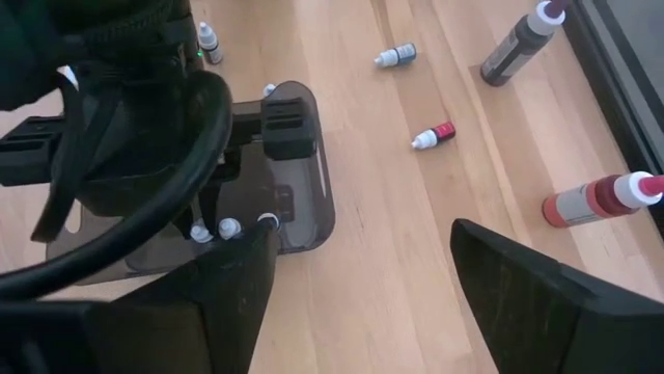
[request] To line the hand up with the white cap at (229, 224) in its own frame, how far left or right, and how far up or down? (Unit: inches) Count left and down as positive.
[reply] 3.8, 2.9
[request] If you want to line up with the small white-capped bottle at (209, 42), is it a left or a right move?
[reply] left
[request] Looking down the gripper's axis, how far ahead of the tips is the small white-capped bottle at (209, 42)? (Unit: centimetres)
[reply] 27.0
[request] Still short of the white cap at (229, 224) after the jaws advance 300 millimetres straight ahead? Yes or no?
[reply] No.
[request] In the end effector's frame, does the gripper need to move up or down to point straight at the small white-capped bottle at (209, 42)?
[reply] up
